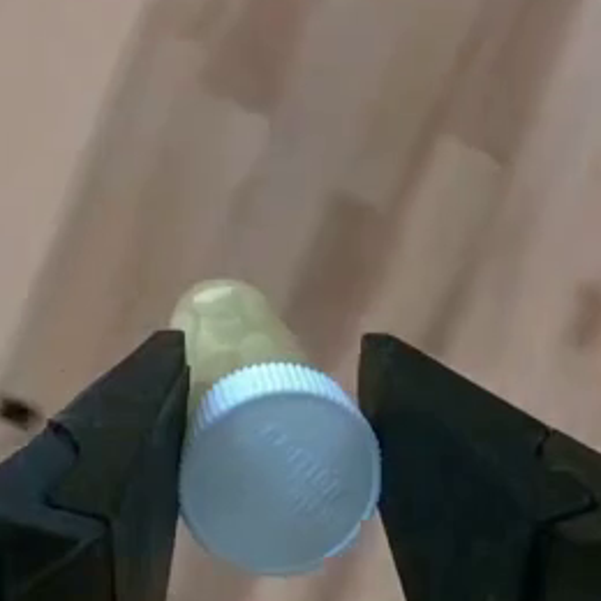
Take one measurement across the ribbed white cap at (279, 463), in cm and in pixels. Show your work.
Physical span ≈ 2.7 cm
Edge pixels: (279, 364), (279, 574)
Span in pixels = 574 - 364 = 210 px
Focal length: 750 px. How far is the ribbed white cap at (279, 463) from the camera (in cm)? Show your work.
Depth = focal length * physical span / span in pixels = 750 * 2.7 / 210 = 9.6 cm
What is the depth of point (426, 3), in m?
0.393
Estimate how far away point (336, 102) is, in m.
0.386
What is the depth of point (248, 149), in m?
0.380
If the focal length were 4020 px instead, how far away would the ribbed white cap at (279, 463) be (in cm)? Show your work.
Depth = focal length * physical span / span in pixels = 4020 * 2.7 / 210 = 51.7 cm
